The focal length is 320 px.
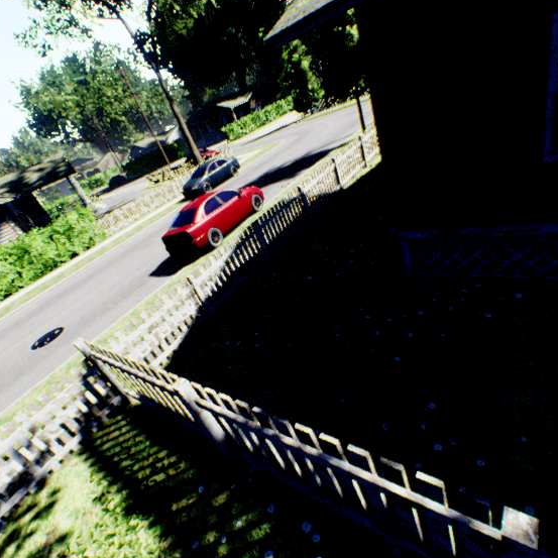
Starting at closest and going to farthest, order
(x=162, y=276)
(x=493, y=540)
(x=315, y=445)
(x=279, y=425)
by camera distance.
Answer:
1. (x=493, y=540)
2. (x=315, y=445)
3. (x=279, y=425)
4. (x=162, y=276)

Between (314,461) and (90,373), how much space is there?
182 inches

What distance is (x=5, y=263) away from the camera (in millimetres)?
17134

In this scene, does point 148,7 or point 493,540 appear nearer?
point 493,540

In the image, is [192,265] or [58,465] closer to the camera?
[58,465]

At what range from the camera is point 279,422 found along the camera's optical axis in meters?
2.79

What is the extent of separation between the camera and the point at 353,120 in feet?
85.0

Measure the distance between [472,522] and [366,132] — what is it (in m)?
14.5

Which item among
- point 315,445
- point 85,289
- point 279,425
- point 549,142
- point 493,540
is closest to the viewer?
point 493,540

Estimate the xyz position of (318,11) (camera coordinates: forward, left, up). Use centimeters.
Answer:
(361, -42, 287)

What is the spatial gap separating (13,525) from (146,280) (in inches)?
323

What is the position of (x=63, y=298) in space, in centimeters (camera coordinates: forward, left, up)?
(1379, 942, -85)

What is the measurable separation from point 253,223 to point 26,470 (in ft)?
23.0

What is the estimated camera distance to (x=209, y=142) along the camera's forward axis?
65660 mm

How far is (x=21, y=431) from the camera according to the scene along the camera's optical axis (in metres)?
4.88

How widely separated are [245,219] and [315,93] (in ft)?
108

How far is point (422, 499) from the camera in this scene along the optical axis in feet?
7.02

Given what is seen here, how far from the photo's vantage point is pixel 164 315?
6.84 meters

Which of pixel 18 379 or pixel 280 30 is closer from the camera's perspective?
pixel 280 30

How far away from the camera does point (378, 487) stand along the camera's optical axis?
2341 mm

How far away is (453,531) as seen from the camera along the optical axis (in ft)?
9.88

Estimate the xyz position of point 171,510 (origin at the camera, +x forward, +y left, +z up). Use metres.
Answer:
(4.06, 1.42, -3.02)

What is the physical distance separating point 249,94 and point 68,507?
2683 inches
